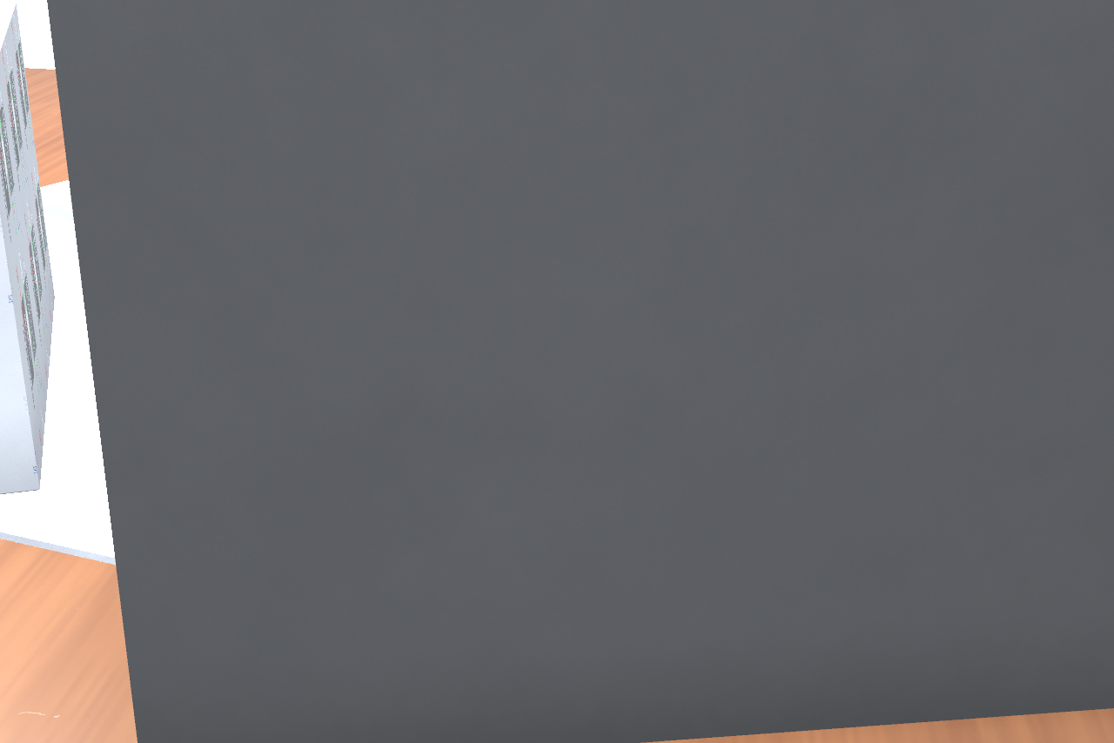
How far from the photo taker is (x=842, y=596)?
0.388 metres

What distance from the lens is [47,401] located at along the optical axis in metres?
0.601

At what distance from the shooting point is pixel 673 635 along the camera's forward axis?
0.385 m

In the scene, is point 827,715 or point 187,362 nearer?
point 187,362

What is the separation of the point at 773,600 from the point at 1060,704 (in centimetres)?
10.5

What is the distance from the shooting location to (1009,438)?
37.4 cm

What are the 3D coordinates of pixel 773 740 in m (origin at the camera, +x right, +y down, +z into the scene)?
(0.065, 0.111, 0.406)

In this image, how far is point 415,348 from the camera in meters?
0.338

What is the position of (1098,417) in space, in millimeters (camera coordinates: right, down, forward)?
(150, 13, 375)

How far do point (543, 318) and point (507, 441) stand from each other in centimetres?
3.5

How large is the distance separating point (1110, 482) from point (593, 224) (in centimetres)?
17.2

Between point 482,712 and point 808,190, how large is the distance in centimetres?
17.2

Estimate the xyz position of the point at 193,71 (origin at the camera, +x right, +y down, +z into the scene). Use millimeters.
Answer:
(-82, -67, 304)

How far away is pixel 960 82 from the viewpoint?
33.0 cm

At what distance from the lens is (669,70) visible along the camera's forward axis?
319 millimetres

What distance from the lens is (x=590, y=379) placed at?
34.9 cm

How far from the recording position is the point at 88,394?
0.609 meters

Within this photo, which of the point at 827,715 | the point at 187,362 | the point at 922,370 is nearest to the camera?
the point at 187,362

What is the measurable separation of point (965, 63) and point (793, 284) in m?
0.068

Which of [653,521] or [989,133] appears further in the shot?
[653,521]

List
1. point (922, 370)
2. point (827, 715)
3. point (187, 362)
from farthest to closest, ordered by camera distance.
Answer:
point (827, 715) > point (922, 370) > point (187, 362)

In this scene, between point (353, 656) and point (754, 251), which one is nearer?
point (754, 251)

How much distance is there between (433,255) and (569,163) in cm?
4.0
